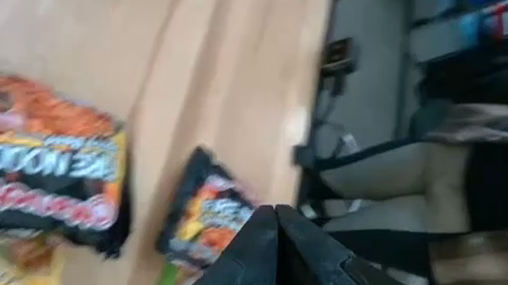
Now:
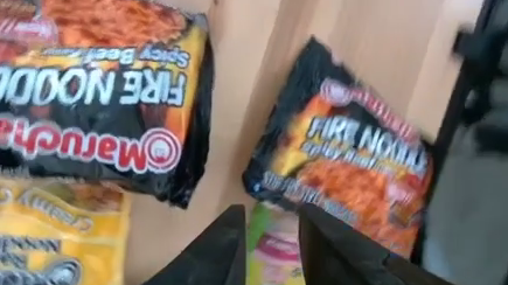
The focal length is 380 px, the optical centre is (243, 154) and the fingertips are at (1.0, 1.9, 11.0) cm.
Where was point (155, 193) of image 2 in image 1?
[97, 244]
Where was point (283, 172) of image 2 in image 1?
[185, 238]
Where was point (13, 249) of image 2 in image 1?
out of view
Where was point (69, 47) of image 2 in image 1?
[34, 133]
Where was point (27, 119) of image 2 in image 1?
[1, 181]
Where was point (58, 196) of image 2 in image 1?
[2, 257]
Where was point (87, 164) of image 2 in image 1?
[43, 219]
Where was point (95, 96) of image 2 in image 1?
[53, 168]
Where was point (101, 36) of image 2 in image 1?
[57, 128]
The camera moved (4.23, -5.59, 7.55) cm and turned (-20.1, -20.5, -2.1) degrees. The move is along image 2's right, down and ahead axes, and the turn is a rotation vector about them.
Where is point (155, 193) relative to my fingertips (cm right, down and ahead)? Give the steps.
Match in image 1: (97, 244)
Lens distortion: small
Without the rotation = (97, 244) rotated by (20.1, 20.5, 2.1) degrees = (241, 104)
Parallax in y = 104 − 193 = -89 px
Pixels from centre = 104 − 154 = -50 px
Depth = (focal length × move down − pixels from centre × move ahead) ÷ parallax = (380 × (-5.59) − (-50) × 7.55) ÷ (-89) = (-2124.2 − (-377.5)) ÷ (-89) = -1746.7 ÷ (-89) = 19.6 cm
Right of the camera = (x − centre x) × depth ÷ focal length = (155 − 243) × 19.6 ÷ 380 = -4.5 cm
Down from the camera = (y − centre y) × depth ÷ focal length = (193 − 154) × 19.6 ÷ 380 = 2.0 cm
From the fingertips = (right, down, depth) − fingertips = (-4.5, 2.0, 19.6) − (1.0, 1.9, 11.0) = (-5.5, 0.1, 8.6) cm
Between the fingers? no
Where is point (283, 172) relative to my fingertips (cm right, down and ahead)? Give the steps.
Match in image 1: (185, 238)
Lens distortion: small
Without the rotation = (185, 238) rotated by (20.1, 20.5, 2.1) degrees = (323, 102)
Parallax in y = 102 − 172 = -70 px
Pixels from centre = 102 − 154 = -52 px
Depth = (focal length × move down − pixels from centre × move ahead) ÷ parallax = (380 × (-5.59) − (-52) × 7.55) ÷ (-70) = (-2124.2 − (-392.6)) ÷ (-70) = -1731.6 ÷ (-70) = 24.7 cm
Right of the camera = (x − centre x) × depth ÷ focal length = (283 − 243) × 24.7 ÷ 380 = 2.6 cm
Down from the camera = (y − centre y) × depth ÷ focal length = (172 − 154) × 24.7 ÷ 380 = 1.2 cm
From the fingertips = (right, down, depth) − fingertips = (2.6, 1.2, 24.7) − (1.0, 1.9, 11.0) = (1.6, -0.7, 13.7) cm
Between the fingers? no
